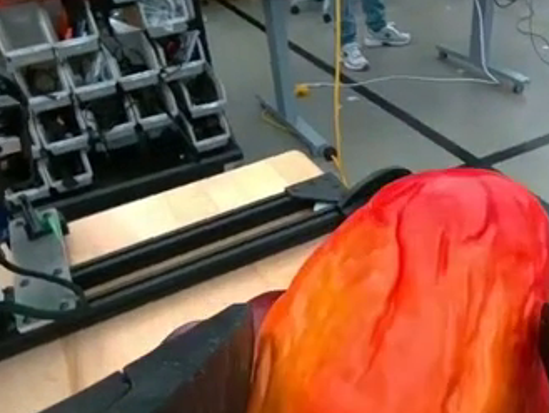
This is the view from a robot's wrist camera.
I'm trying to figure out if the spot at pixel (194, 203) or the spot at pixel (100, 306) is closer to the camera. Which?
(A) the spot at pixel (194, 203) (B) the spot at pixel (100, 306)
(B) the spot at pixel (100, 306)
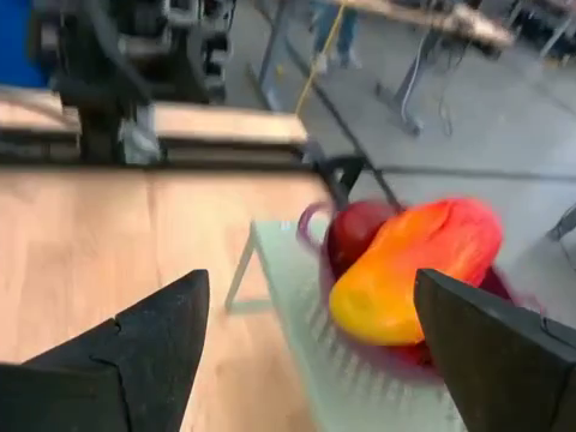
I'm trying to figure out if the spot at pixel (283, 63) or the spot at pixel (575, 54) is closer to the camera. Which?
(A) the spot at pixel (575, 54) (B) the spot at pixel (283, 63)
(B) the spot at pixel (283, 63)
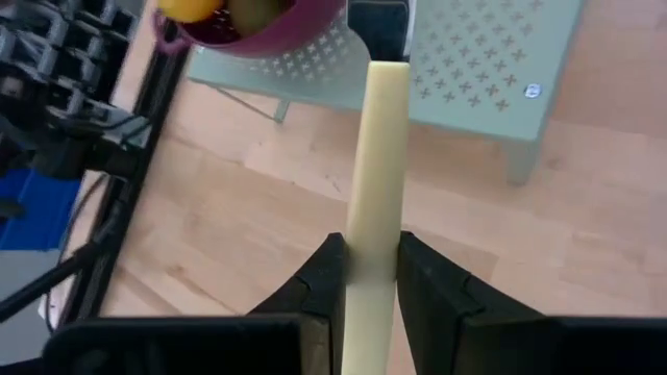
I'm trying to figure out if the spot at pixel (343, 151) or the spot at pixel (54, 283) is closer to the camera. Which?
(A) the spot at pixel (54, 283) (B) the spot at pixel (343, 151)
(B) the spot at pixel (343, 151)
